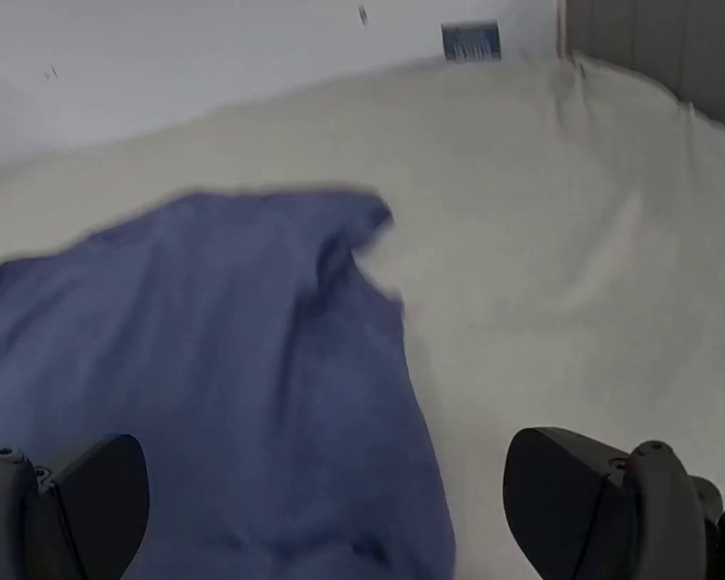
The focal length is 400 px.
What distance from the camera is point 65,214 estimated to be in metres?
0.60

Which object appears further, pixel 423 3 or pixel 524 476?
pixel 423 3

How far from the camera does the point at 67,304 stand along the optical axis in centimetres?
40.1

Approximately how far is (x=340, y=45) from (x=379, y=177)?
0.70 m

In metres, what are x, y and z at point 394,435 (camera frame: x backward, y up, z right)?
(-0.272, -0.102, 0.023)

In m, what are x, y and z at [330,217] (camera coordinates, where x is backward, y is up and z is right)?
(-0.448, 0.081, -0.035)

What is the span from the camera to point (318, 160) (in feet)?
1.94

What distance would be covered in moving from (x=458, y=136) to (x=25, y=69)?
132.1cm

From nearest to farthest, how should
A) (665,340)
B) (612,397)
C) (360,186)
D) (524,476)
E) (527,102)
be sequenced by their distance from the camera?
(524,476)
(612,397)
(665,340)
(360,186)
(527,102)

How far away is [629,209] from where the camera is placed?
1.334ft

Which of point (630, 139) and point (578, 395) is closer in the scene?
point (578, 395)

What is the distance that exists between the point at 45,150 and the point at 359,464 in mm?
1445

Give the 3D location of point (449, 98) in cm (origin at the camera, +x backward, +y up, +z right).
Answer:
(-72.7, 37.5, 18.0)

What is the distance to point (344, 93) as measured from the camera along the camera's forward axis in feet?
2.81

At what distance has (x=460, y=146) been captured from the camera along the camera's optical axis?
0.56m

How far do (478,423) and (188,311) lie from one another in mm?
283

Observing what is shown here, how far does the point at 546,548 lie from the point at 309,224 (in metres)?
0.41

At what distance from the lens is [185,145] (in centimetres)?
77.1

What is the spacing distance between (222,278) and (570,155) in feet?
1.60

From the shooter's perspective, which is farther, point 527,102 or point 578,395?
point 527,102

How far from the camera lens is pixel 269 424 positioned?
285mm

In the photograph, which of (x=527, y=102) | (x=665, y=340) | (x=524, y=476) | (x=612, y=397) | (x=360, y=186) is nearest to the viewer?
(x=524, y=476)

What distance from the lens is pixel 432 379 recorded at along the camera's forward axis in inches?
12.07
